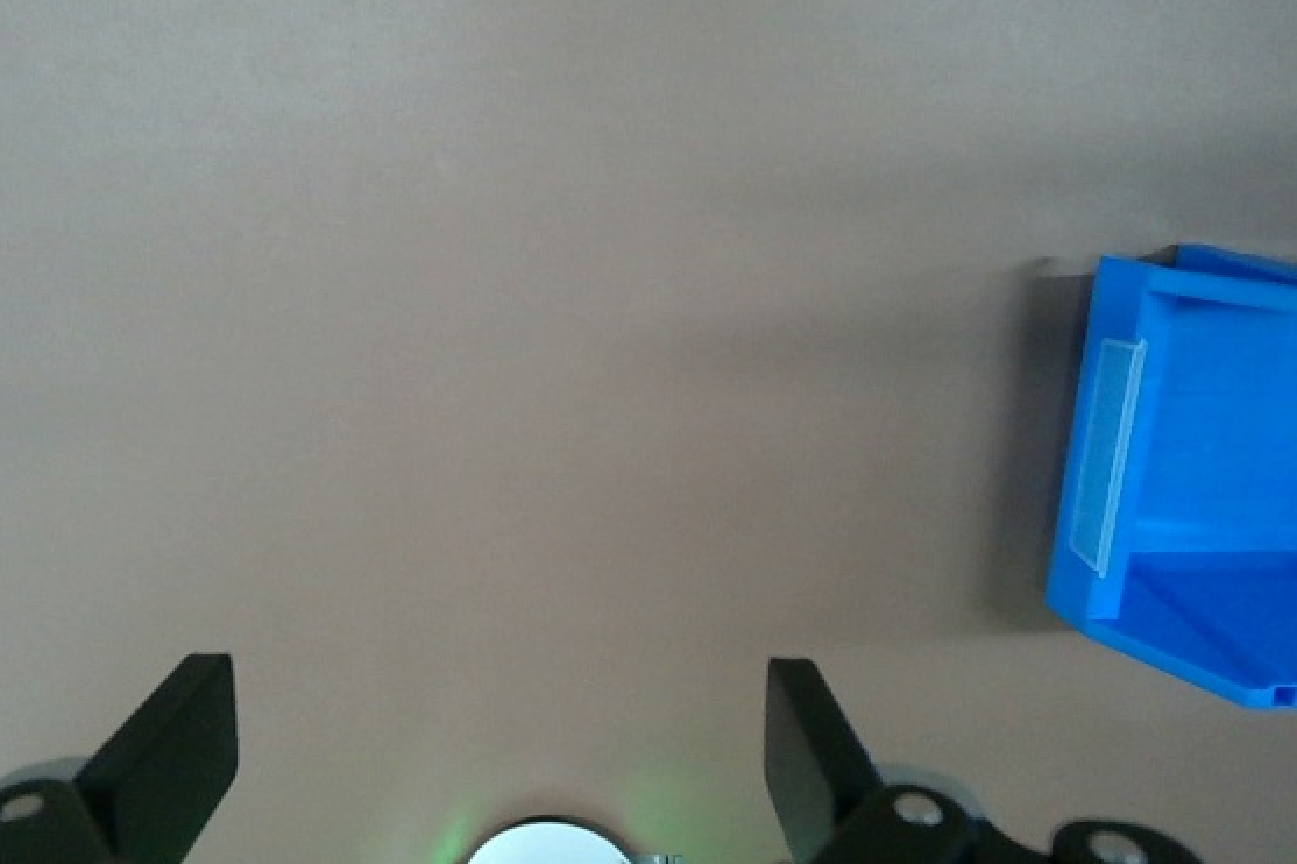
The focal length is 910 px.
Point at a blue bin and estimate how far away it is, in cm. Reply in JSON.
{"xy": [1174, 539], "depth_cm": 62.9}
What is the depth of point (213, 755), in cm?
14.4
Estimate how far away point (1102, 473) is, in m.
0.564
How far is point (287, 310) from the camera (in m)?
0.614
